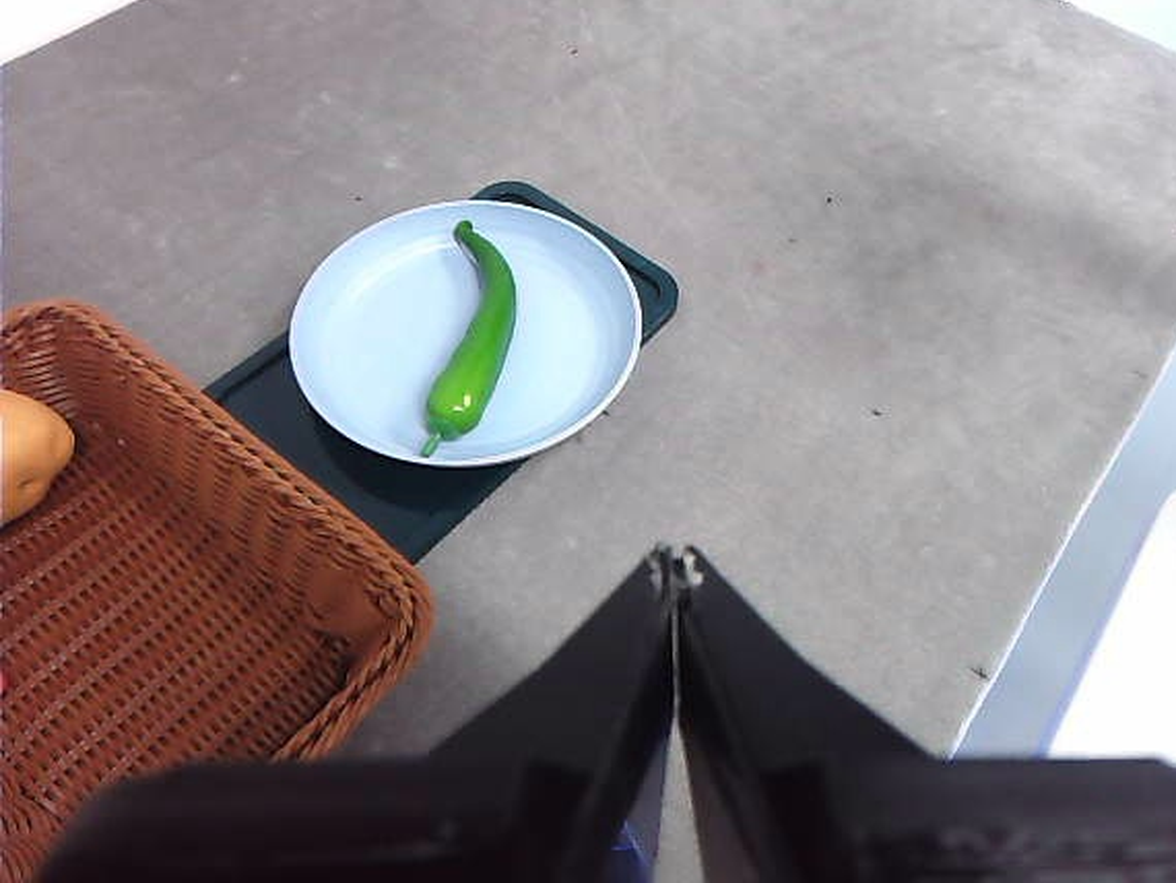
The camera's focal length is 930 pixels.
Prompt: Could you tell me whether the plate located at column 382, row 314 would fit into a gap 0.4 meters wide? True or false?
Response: True

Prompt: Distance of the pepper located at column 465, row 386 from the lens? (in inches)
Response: About 20.8 inches

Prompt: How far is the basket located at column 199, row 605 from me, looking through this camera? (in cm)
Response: About 45.6 centimeters

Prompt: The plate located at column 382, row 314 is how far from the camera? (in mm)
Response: About 582 millimeters

